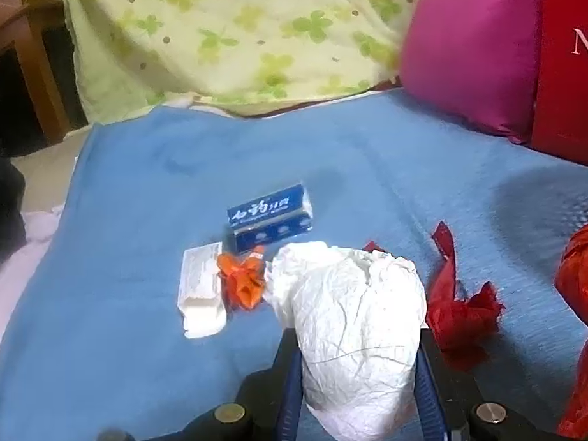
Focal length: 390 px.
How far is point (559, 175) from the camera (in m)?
0.45
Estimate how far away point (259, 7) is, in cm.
88.2
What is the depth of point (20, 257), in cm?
50.2
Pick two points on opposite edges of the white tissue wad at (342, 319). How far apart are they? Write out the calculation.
Actual size ≈ 5.9 cm
Edges: (329, 433), (351, 249)
Size in the image = √((351 - 329)² + (433 - 249)²) = 185 px
